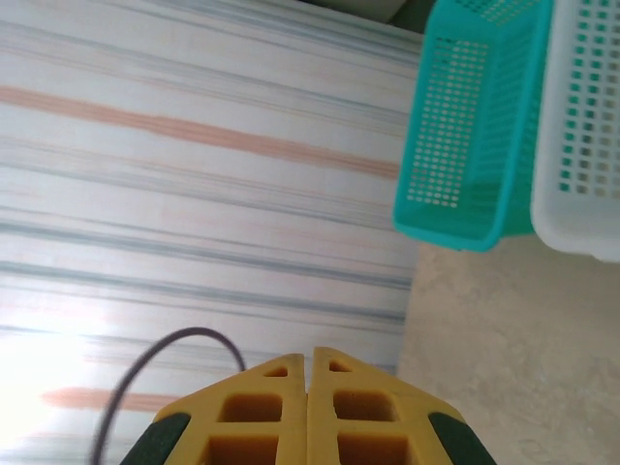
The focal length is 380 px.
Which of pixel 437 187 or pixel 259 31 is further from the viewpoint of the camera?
pixel 259 31

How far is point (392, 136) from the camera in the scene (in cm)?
77.5

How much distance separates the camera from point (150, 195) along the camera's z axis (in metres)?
0.703

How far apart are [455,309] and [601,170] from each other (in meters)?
0.321

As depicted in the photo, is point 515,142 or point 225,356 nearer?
point 515,142

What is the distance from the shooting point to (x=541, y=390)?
0.405 metres

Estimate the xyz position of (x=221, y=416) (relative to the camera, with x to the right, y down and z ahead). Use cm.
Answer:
(-1.5, 3.1, 6.4)

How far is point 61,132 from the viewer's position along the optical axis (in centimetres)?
66.9

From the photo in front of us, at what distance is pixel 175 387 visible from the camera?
737 mm

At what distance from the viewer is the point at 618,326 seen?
0.337 meters

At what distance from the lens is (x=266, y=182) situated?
0.738 m

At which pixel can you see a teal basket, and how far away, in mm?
(465, 145), 588 mm

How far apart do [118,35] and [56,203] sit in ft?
1.049

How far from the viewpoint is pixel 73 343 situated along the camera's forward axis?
2.289 feet

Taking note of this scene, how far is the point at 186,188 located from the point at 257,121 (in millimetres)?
184

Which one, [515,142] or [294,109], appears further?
[294,109]

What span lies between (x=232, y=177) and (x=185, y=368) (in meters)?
0.381

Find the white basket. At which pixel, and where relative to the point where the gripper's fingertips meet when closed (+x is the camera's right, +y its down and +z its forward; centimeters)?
(592,127), offset (23.3, -11.8, 21.6)

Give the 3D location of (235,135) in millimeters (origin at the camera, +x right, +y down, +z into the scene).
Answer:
(-136, -180, 722)
